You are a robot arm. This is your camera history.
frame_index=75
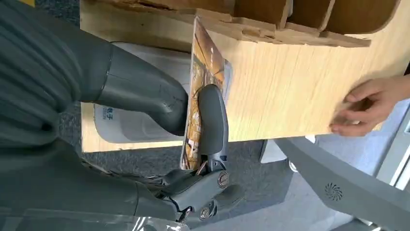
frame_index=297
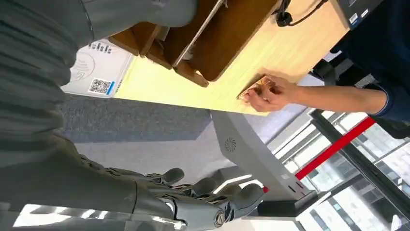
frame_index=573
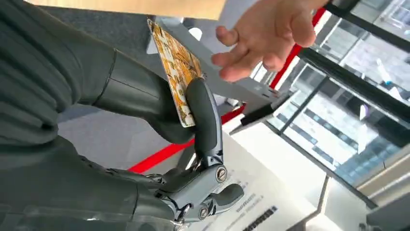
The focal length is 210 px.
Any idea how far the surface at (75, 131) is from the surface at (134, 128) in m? 0.68
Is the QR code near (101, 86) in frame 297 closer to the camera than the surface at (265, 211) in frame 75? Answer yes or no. Yes
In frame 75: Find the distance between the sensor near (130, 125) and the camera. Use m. 0.19
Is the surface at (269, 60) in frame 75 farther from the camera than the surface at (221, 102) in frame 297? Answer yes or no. No
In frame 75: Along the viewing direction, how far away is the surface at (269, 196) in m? 1.80
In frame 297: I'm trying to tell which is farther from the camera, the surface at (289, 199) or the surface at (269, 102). surface at (289, 199)
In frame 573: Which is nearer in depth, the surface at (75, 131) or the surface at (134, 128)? surface at (75, 131)
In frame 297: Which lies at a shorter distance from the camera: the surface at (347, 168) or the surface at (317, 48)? surface at (317, 48)
